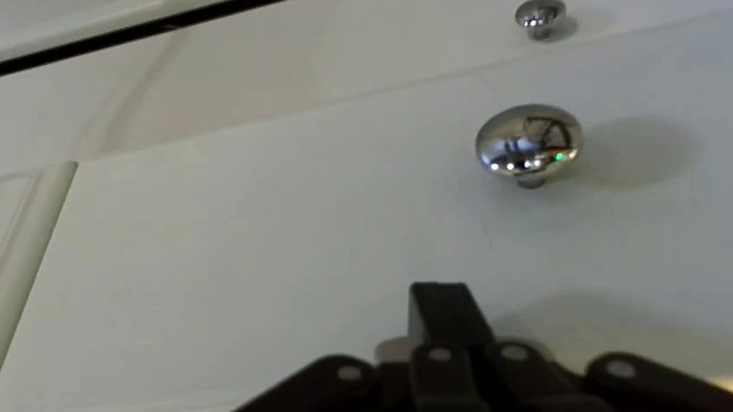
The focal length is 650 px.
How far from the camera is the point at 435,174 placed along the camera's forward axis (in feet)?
0.71

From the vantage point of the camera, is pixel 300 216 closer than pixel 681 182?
No

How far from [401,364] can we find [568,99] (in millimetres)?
130

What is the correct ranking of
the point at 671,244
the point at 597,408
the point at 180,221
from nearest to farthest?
the point at 597,408 → the point at 671,244 → the point at 180,221

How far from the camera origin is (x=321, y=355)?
178 millimetres

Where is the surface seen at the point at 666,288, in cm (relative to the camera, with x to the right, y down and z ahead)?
(7.6, 2.1, 16.9)

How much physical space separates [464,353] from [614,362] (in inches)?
1.07

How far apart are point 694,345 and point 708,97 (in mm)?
90

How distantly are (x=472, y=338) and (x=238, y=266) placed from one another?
97 millimetres

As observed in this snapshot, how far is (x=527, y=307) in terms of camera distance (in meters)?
0.17

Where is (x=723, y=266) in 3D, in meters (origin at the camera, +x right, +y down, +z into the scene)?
(0.090, 0.016, 0.170)

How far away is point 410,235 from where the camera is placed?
0.659 feet

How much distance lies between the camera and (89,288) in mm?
218

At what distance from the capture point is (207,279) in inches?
8.18

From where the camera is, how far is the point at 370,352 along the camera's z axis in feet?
0.57

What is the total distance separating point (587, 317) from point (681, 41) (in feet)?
0.38

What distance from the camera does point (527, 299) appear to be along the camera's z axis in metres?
0.18

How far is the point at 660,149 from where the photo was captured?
20.1 centimetres

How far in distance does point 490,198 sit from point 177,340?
0.10 metres

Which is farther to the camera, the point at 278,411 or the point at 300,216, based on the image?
the point at 300,216

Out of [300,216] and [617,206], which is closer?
[617,206]

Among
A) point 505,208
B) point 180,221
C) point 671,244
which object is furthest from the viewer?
point 180,221

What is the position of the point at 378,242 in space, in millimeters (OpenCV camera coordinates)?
(4, 11, 202)
